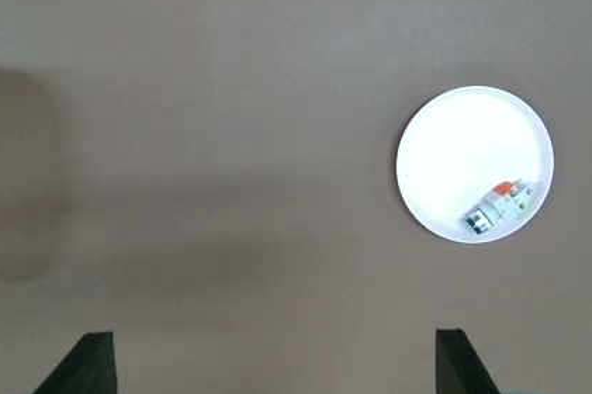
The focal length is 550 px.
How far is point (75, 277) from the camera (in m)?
0.66
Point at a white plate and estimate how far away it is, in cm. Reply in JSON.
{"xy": [477, 162], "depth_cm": 64.6}
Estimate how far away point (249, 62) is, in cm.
64.2
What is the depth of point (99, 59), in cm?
64.2
